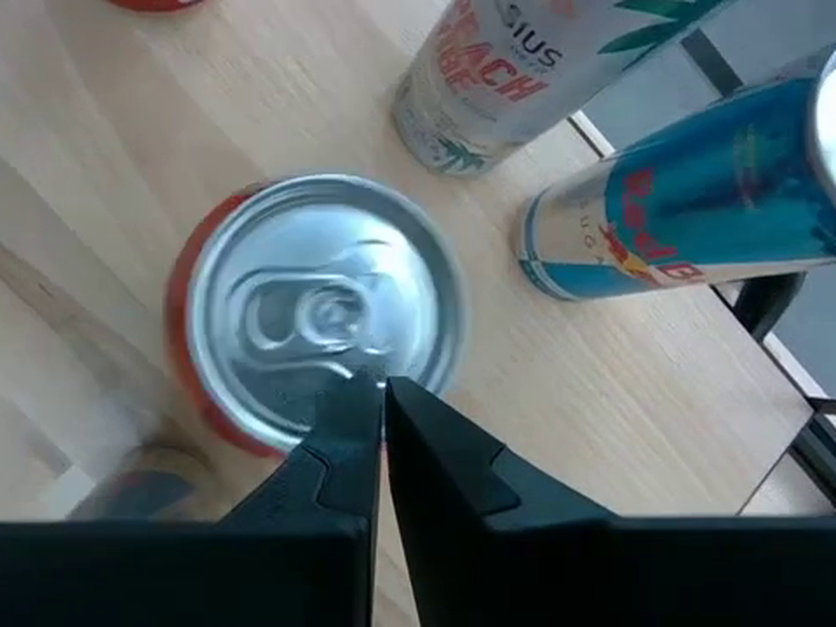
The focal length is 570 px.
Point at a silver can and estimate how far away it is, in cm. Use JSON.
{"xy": [326, 298], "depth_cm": 12.5}
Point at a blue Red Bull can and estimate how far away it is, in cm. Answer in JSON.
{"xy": [751, 192], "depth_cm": 13.6}
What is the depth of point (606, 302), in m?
0.258
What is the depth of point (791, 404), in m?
0.275
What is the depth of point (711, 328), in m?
0.269
